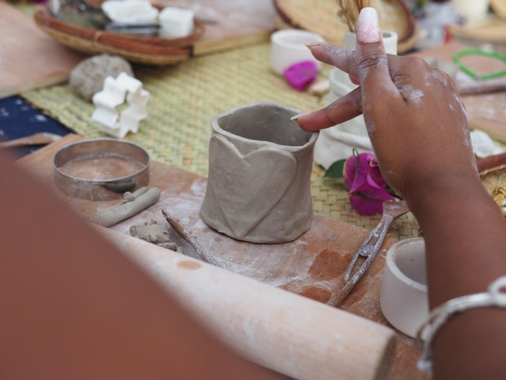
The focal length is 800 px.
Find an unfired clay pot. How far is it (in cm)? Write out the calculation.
Position in the image: (259, 175)
Edge pixels: (259, 102), (259, 241)
Size in the image = 241 - 102 = 139 px
Real size ≈ 9.6 cm
Distance from the camera = focal length * real size / size in the image = 800 * 9.6 / 139 = 55.3 cm
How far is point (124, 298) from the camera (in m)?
0.339
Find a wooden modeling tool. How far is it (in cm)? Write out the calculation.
Position in the image: (369, 249)
Edge pixels: (333, 305), (400, 201)
Size in the image = sqrt((400 - 333)^2 + (305 - 201)^2) = 124 px
Real size ≈ 8.7 cm
Distance from the camera = focal length * real size / size in the image = 800 * 8.7 / 124 = 56.1 cm
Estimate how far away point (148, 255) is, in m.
0.485
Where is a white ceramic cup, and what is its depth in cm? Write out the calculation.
Position in the image: (405, 286)
Edge pixels: (405, 333), (406, 239)
Size in the image = sqrt((406 - 405)^2 + (333 - 239)^2) = 94 px
Real size ≈ 5.8 cm
Distance from the camera = focal length * real size / size in the image = 800 * 5.8 / 94 = 49.4 cm
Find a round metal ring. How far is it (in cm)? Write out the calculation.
Position in the image: (101, 184)
Edge pixels: (55, 171), (149, 165)
Size in the image = sqrt((149 - 55)^2 + (171 - 165)^2) = 94 px
Real size ≈ 7.2 cm
Distance from the camera = focal length * real size / size in the image = 800 * 7.2 / 94 = 61.3 cm
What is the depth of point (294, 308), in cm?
44.7
